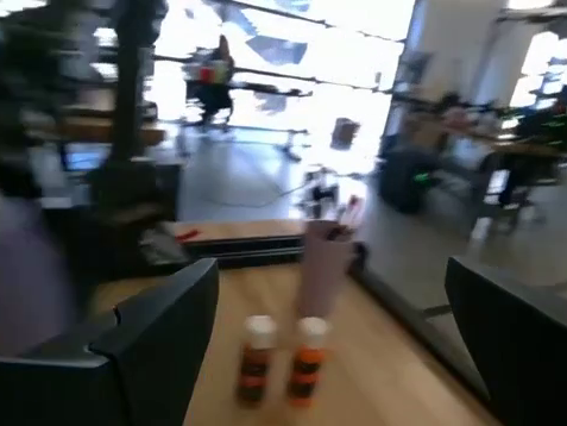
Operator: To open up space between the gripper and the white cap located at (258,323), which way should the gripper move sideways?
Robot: right
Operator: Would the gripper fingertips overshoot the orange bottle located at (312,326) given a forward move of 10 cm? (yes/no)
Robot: no
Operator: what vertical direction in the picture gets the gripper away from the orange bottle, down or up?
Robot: up
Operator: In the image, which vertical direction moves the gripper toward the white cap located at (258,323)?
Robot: down
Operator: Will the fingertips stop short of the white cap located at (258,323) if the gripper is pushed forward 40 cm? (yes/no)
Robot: no
